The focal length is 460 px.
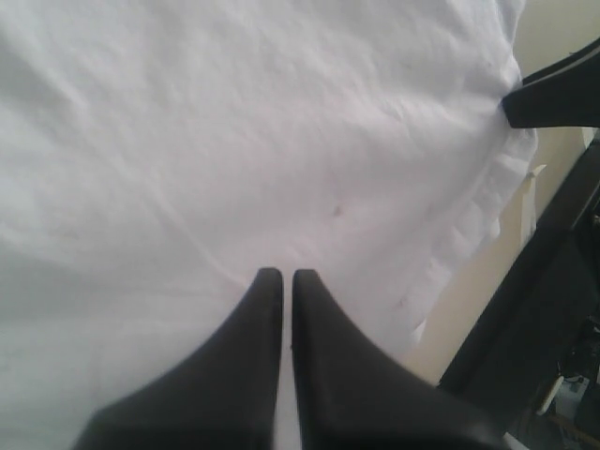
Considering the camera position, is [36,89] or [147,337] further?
[147,337]

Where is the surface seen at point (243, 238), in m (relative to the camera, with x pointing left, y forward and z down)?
(0.021, 0.179, 0.013)

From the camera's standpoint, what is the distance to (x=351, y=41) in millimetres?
203

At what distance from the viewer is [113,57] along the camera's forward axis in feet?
0.47

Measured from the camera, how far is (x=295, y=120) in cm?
18.9

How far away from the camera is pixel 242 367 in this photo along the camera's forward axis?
70mm

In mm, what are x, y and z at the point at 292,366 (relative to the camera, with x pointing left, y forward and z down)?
(1, 106, 37)

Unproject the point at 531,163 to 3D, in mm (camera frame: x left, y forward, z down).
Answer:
(-169, 338, -29)

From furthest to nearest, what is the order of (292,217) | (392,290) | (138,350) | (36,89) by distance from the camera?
(392,290) > (292,217) > (138,350) > (36,89)

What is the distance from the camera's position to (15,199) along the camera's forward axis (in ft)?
0.42

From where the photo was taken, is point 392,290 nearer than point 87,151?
No

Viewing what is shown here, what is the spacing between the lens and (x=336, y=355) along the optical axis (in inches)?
2.90

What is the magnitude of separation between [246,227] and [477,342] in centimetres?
22.2

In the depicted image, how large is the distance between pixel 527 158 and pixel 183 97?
0.818 feet

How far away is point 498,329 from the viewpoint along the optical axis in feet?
1.11

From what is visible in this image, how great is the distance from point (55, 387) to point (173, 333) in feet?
0.13

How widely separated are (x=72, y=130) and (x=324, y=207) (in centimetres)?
10.6

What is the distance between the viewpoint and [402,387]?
0.207 feet

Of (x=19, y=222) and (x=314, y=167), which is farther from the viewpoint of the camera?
(x=314, y=167)

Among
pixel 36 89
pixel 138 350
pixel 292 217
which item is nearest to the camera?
pixel 36 89

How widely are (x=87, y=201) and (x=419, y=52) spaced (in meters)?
0.17

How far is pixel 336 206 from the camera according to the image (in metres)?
0.21

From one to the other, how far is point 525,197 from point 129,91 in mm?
294
